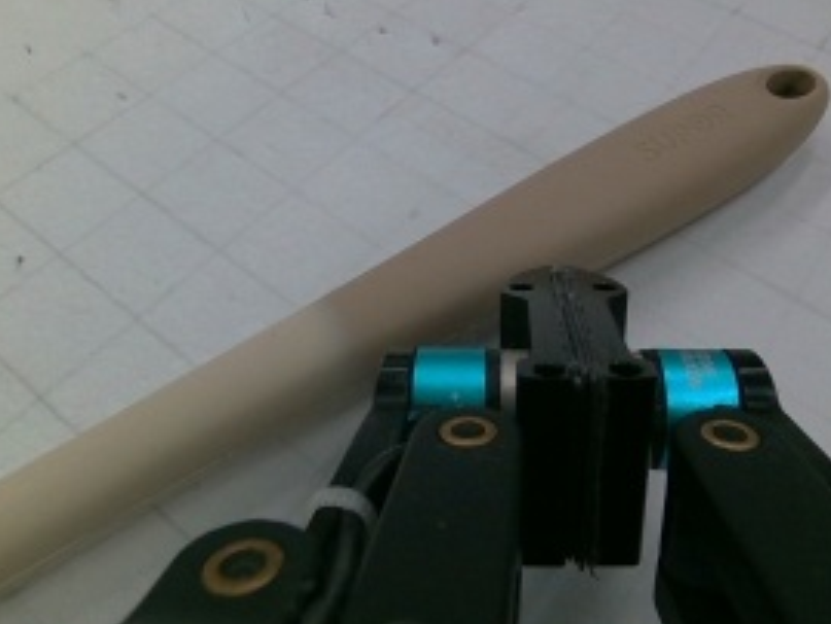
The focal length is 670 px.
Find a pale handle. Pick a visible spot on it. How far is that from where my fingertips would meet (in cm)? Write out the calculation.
Where the fingertips would meet: at (548, 338), depth ~ 11.4 cm
Pale handle: at (607, 199), depth ~ 11.0 cm
Forward = object depth - fingertip depth = 11.0 - 11.4 = -0.4 cm
Right of the fingertips ~ 0.9 cm
Down from the fingertips ~ -2.3 cm
Total distance = sqrt(forward**2 + right**2 + down**2) = sqrt((-0.4)**2 + 0.9**2 + (-2.3)**2) = 2.5 cm
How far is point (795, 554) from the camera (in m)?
0.053
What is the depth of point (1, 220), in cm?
13.4
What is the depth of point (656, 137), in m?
0.132
